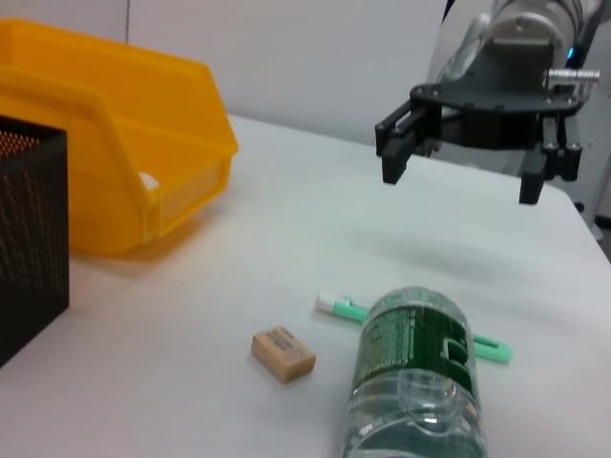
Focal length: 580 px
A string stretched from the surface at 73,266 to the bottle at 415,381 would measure 24.9 cm.
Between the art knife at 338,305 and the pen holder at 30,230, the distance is 19.0 cm.
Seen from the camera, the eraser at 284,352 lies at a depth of 32.1 cm.
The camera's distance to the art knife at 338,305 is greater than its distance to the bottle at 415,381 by 13.8 cm.
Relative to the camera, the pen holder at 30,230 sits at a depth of 28.9 cm.
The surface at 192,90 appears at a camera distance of 46.1 cm.
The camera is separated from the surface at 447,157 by 242.5 cm.
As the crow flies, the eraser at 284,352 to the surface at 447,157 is 222.6 cm.
